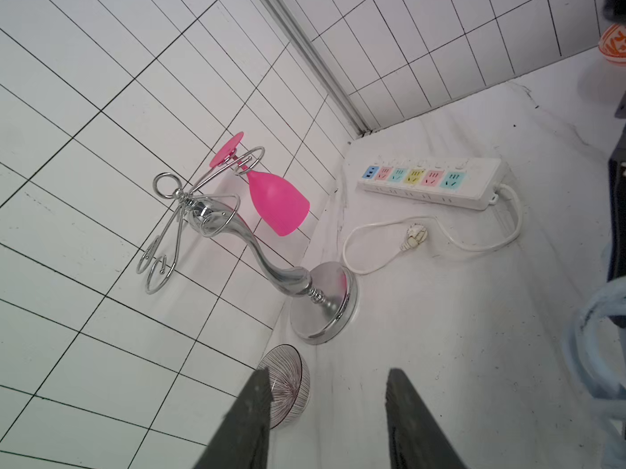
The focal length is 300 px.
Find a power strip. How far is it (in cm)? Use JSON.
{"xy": [445, 180], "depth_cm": 49.8}
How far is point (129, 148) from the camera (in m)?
0.480
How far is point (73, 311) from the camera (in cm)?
41.0
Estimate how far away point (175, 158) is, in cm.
52.9
